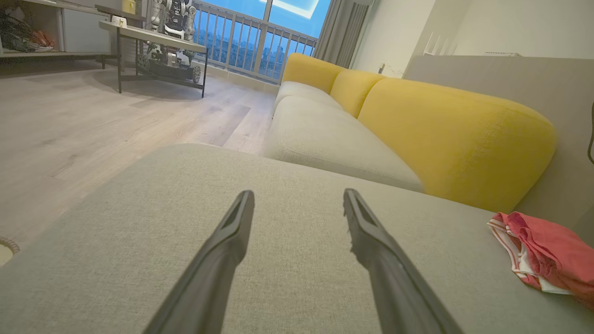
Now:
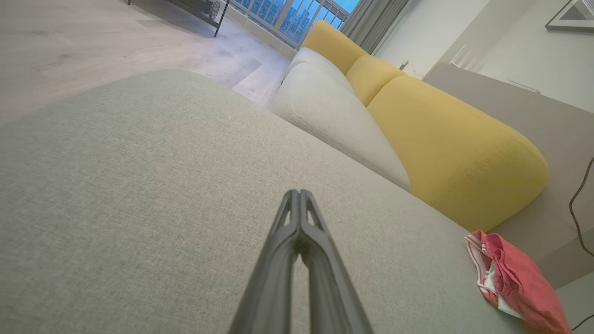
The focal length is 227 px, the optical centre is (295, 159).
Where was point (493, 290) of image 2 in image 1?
[530, 273]
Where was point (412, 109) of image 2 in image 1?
[401, 108]
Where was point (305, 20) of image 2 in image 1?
[281, 55]
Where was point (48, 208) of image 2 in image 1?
[74, 315]
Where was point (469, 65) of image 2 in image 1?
[443, 50]
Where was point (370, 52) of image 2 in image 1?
[347, 66]
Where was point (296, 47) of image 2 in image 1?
[278, 83]
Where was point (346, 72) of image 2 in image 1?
[330, 91]
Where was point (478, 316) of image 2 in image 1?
[520, 306]
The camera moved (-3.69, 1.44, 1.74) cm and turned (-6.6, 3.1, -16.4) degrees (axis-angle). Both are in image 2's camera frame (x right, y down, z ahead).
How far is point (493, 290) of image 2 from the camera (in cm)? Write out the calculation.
Same point in image 1: (530, 273)
Lens distortion: too large to triangulate
Estimated depth: about 35.4 cm
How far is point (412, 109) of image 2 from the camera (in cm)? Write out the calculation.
Same point in image 1: (401, 108)
Lens distortion: small
Corrected for the turn = (401, 108) rotated by (6.6, -3.1, 16.4) degrees = (403, 112)
Parallax in x = 403 - 412 = -9 px, too small to triangulate
Estimated depth: about 105.6 cm
